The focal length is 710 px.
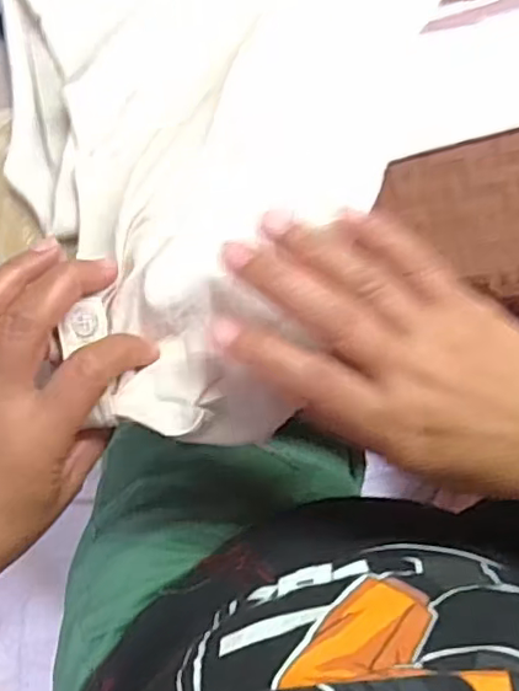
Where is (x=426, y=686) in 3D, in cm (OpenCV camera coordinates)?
(4.8, 10.0, 20.2)

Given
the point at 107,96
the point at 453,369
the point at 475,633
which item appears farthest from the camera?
the point at 107,96

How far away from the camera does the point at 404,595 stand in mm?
268

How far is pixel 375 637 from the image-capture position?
0.822 ft

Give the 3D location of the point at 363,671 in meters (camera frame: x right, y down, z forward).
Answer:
(0.036, 0.113, 0.238)

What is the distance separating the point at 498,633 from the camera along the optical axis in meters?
0.253

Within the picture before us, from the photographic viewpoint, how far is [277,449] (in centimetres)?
45.4

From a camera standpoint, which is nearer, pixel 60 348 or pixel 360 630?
pixel 360 630

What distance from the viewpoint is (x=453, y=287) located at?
295mm

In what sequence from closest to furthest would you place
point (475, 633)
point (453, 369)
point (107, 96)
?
point (475, 633), point (453, 369), point (107, 96)

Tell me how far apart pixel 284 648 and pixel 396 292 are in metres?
0.140

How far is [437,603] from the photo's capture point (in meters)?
0.266

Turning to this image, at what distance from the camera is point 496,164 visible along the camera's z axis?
34.1 cm

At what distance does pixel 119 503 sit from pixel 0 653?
0.616 meters

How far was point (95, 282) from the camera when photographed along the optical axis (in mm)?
280

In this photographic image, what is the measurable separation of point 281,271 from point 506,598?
150mm

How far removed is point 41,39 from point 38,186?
2.68 inches

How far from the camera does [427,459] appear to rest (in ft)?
0.929

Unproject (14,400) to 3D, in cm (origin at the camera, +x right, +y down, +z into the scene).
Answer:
(-9.4, 2.1, 26.1)

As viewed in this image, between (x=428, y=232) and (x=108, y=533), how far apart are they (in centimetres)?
25.8

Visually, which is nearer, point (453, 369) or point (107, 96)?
point (453, 369)

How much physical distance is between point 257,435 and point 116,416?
6.6 centimetres

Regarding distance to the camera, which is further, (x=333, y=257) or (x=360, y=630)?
(x=333, y=257)
